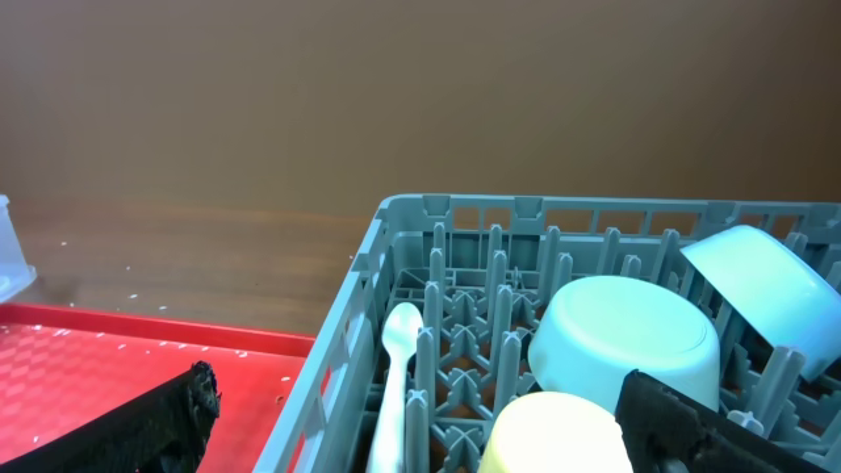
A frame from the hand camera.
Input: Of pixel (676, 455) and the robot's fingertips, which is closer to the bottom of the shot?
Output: pixel (676, 455)
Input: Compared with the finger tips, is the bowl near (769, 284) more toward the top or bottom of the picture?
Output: top
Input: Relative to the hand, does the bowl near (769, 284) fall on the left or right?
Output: right
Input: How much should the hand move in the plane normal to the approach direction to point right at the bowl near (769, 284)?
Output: right: 0.227 m, down: 0.071 m
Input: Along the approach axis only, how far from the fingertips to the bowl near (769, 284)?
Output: 0.165 m
